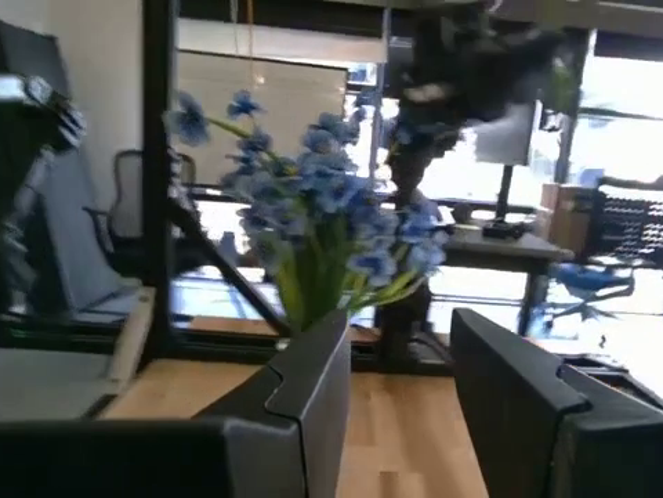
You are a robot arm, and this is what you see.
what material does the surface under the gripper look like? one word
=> wood
depth from camera for the spot at column 15, row 345
=> 27.3 in.
Can you tell how far the spot at column 31, row 372 is from the camera?
=> 24.4 in.
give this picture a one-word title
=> bouquet
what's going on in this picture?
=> a dark gripper is open in front of a bunch of blue flowers, with a bright office-like room behind a wooden surface.
Is the blue flowers at column 315, row 194 nearer than 20 in to the camera or not? True or false?
=> True.
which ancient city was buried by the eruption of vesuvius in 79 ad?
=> pompeii, along with herculaneum
Is it more than 9.4 in from the camera to the spot at column 526, row 51? True or false?
=> True.
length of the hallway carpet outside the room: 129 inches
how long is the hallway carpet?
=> the hallway carpet is 129 inches long.
